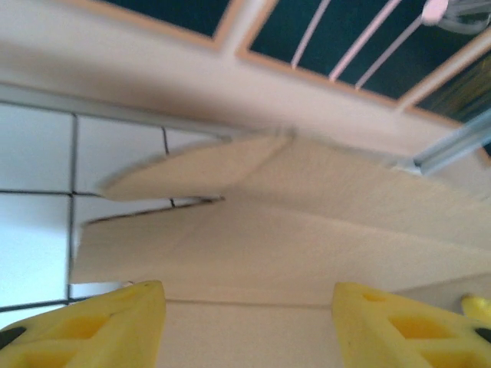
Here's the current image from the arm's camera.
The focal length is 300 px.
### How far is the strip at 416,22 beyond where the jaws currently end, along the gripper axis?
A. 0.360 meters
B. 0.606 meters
A. 0.360 meters

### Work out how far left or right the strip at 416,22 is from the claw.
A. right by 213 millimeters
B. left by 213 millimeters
A. right by 213 millimeters

